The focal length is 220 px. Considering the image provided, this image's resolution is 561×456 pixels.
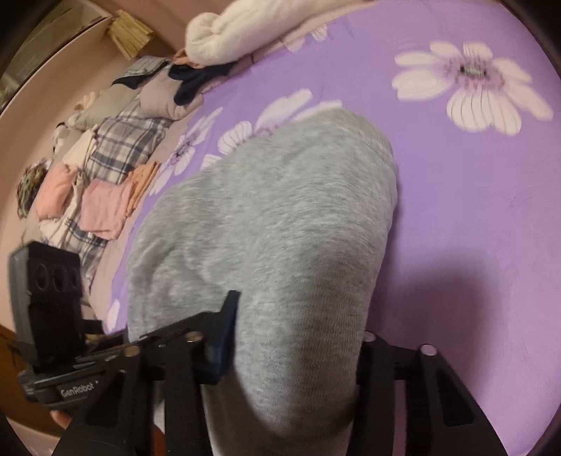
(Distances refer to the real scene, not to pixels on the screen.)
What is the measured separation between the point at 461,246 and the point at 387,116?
141mm

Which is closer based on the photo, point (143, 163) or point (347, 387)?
point (347, 387)

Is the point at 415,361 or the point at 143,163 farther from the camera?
the point at 143,163

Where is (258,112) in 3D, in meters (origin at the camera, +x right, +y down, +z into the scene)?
(-0.036, -0.215, 0.317)

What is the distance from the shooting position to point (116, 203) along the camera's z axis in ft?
1.775

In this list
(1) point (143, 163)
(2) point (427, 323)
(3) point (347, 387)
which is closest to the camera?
(3) point (347, 387)

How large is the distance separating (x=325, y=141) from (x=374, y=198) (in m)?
0.045

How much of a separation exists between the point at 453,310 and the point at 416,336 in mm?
26

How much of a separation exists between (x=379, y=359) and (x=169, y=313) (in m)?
0.118

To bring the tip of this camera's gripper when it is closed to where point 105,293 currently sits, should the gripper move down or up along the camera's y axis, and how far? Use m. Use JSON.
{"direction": "down", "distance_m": 0.095}

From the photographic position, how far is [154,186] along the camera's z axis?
1.545 feet

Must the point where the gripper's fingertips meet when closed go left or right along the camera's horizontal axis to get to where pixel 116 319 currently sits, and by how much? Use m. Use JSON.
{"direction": "left", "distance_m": 0.312}

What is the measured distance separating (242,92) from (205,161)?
0.821ft

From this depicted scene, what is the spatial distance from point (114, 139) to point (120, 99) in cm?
42.8

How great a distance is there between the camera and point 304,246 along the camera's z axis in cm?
8.3

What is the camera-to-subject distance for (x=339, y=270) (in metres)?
0.076

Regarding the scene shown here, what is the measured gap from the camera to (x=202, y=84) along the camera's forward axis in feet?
1.785

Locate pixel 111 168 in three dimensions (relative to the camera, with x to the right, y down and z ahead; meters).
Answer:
(-0.628, -0.273, 0.595)

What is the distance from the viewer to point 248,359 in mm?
70

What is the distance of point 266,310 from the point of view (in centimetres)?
7.5

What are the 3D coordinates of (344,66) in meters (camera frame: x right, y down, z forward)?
(0.103, -0.278, 0.251)

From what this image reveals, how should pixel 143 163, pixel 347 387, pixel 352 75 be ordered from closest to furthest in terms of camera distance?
pixel 347 387 → pixel 352 75 → pixel 143 163

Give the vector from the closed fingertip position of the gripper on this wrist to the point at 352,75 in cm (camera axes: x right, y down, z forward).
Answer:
(10.2, -27.3, 10.1)

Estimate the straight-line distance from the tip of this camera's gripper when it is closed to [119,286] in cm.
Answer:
40.7

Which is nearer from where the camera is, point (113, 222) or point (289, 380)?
point (289, 380)

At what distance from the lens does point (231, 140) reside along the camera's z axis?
0.317 metres

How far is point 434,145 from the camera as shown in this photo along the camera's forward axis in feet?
0.412
